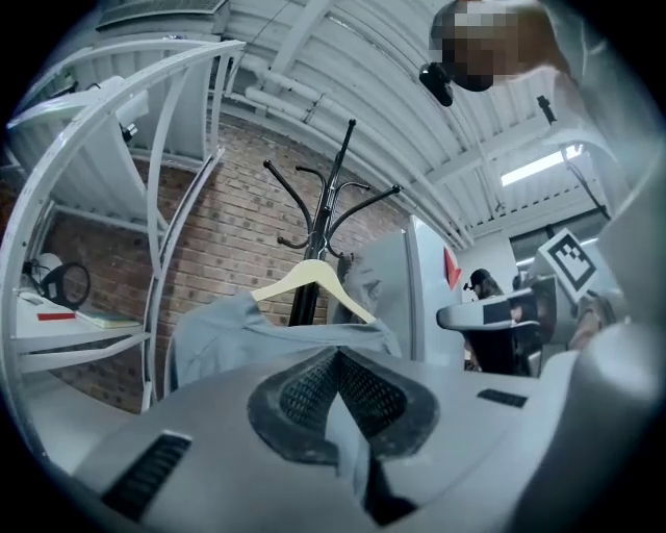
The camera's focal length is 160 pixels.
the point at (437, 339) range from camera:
17.6 inches.
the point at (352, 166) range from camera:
55.1 inches.
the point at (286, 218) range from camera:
36.9 inches.
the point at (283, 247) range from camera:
34.8 inches.
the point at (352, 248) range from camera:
47.1 inches.
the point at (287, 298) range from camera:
33.1 inches.
